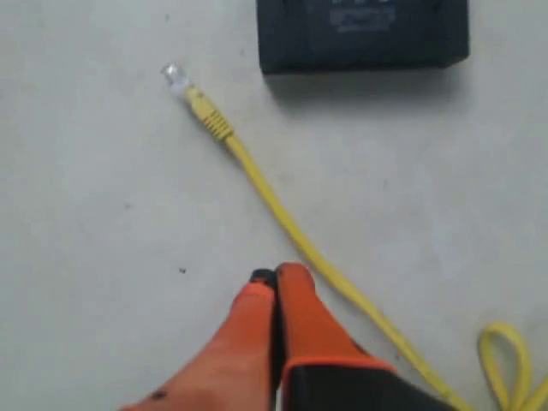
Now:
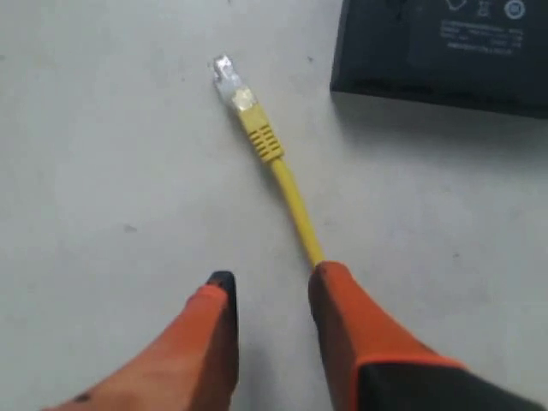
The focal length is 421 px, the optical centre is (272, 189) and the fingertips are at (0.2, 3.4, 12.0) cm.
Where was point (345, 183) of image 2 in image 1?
[290, 145]
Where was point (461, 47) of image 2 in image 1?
[349, 30]
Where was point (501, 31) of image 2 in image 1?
[377, 12]
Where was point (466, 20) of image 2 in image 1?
[348, 7]
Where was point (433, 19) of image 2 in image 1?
[323, 12]
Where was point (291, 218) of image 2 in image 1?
[251, 181]
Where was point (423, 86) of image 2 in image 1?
[328, 64]
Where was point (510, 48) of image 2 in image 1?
[387, 24]
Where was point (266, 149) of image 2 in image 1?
[218, 130]
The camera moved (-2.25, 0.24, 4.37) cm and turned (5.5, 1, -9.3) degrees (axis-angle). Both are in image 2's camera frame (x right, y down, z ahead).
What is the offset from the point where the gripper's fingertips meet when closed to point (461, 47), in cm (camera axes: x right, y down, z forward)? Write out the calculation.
Match in image 1: (349, 30)
Lens distortion: small
With the camera's turn undone = (349, 30) rotated by (-5.5, -1, 9.3) degrees = (360, 88)
Shift in x = 360 − 461 = -101 px
Pixels from centre = 360 − 272 = 88 px
Depth = (focal length × move right − pixels from centre × move ahead) / shift = (421 × (-2.25) − 88 × 4.37) / (-101) = (-947.25 − 384.56) / (-101) = -1331.81 / (-101) = 13.2 cm
Right of the camera = (x − centre x) × depth / focal length = (461 − 272) × 13.2 / 421 = 5.9 cm
Down from the camera = (y − centre y) × depth / focal length = (47 − 189) × 13.2 / 421 = -4.5 cm
From the fingertips = (right, down, depth) − fingertips = (5.9, -4.5, 13.2) − (0.2, 3.4, 12.0) = (5.7, -7.9, 1.2) cm
Between the fingers? no
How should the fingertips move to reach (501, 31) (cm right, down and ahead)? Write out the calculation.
Match in image 1: (377, 12)
Lens distortion: small
With the camera's turn undone = (377, 12) rotated by (-5.5, -1, 9.3) degrees = (389, 76)
Shift in x = 389 − 501 = -112 px
Pixels from centre = 389 − 272 = 117 px
Depth = (focal length × move right − pixels from centre × move ahead) / shift = (421 × (-2.25) − 117 × 4.37) / (-112) = (-947.25 − 511.29) / (-112) = -1458.54 / (-112) = 13.0 cm
Right of the camera = (x − centre x) × depth / focal length = (501 − 272) × 13.0 / 421 = 7.1 cm
Down from the camera = (y − centre y) × depth / focal length = (31 − 189) × 13.0 / 421 = -4.9 cm
From the fingertips = (right, down, depth) − fingertips = (7.1, -4.9, 13.0) − (0.2, 3.4, 12.0) = (6.9, -8.3, 1.0) cm
Between the fingers? no
